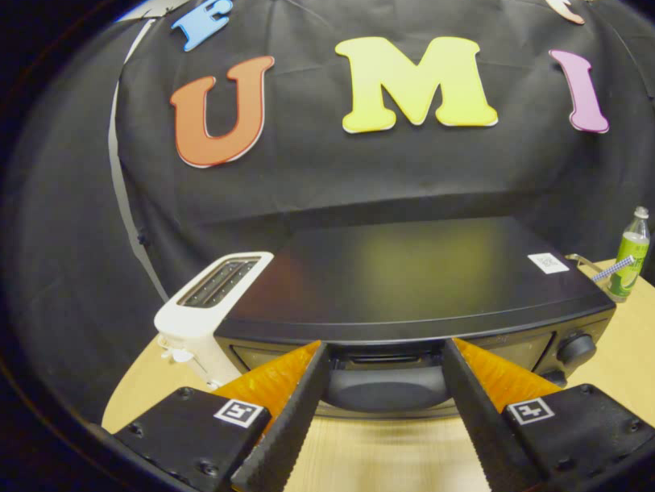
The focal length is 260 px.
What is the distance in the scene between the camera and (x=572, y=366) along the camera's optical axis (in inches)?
4.73

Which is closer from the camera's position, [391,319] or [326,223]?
[391,319]

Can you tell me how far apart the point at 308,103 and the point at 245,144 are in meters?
0.174

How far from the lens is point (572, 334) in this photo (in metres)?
0.120

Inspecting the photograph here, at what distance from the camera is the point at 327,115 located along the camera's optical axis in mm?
506

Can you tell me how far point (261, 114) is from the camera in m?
0.523

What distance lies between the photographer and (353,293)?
213 millimetres

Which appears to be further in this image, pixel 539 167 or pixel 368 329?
pixel 539 167

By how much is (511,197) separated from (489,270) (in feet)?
1.329

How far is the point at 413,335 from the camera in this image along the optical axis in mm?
150

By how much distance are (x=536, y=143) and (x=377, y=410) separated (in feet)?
2.124

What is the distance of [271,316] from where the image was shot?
20.0cm

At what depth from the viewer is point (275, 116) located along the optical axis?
52.1cm

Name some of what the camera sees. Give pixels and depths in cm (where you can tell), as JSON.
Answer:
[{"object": "round knob", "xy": [577, 348], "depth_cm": 11.5}, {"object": "green bottle", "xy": [631, 260]}, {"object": "white slot toaster", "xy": [207, 304], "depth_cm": 29.1}, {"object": "toaster oven", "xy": [412, 288], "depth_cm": 20.2}]

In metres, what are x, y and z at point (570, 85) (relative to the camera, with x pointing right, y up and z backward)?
(0.569, 0.493, -0.314)

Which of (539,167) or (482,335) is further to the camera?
(539,167)

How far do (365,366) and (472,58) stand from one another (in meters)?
0.721

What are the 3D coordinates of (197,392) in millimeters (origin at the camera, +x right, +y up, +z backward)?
(-55, -62, -78)
